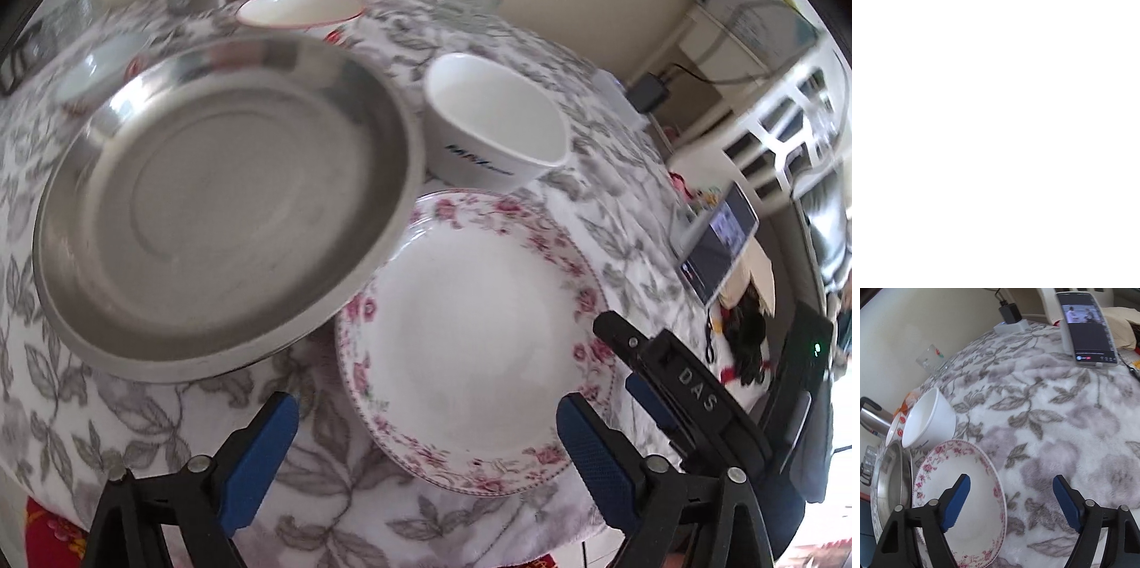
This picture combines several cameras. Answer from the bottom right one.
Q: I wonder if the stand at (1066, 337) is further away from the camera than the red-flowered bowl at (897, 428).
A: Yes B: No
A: B
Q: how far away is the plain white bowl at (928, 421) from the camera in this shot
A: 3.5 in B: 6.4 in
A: B
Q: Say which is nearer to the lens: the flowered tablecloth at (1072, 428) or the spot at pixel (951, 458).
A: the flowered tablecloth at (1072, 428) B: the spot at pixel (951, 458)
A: A
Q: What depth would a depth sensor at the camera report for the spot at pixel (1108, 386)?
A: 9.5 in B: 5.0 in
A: B
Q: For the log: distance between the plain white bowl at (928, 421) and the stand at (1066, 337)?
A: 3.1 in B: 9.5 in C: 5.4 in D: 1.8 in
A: B
